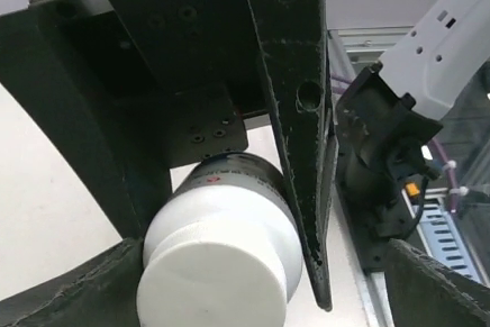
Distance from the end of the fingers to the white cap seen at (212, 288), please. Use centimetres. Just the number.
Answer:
4.2
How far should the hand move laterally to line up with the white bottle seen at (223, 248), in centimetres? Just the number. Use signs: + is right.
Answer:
-1.0
